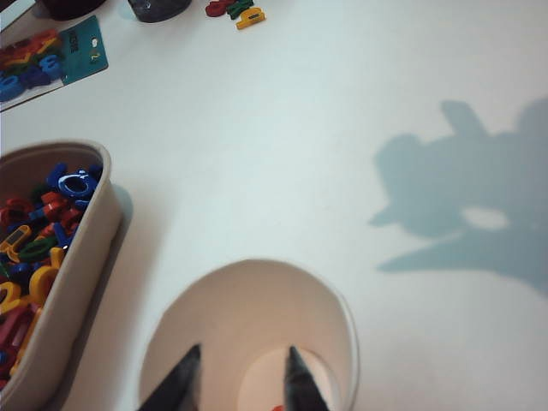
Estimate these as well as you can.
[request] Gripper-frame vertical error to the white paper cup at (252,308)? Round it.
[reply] down 4 centimetres
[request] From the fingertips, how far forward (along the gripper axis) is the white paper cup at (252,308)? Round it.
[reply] about 6 centimetres
